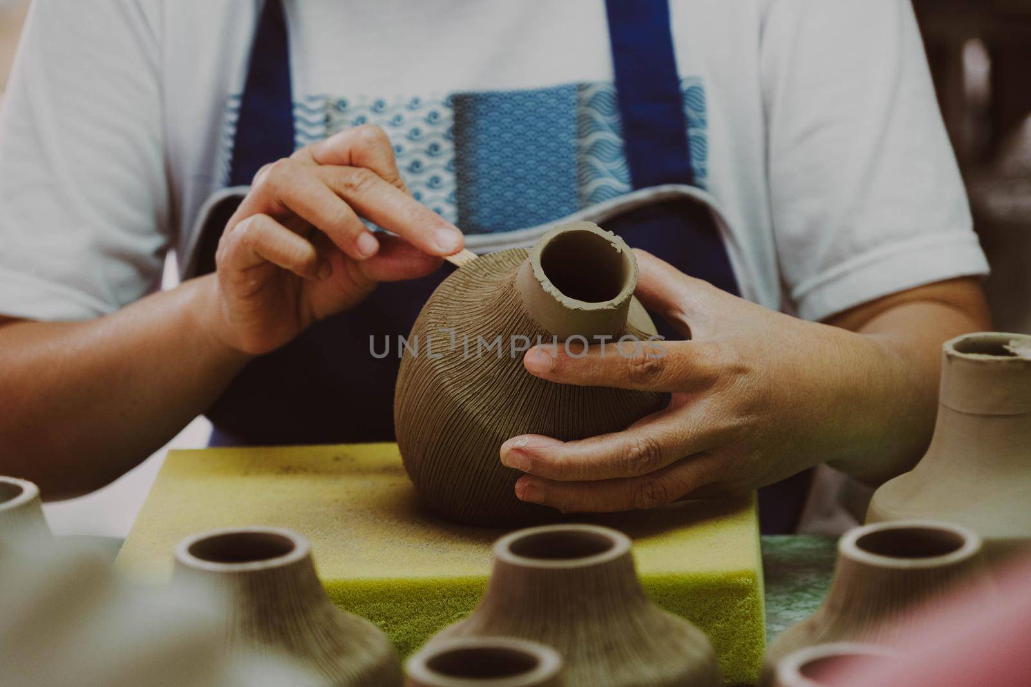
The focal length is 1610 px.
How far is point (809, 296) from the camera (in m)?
0.799
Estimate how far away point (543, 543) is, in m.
0.478
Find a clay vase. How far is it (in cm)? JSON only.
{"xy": [497, 380], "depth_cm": 61.8}
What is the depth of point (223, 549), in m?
0.486
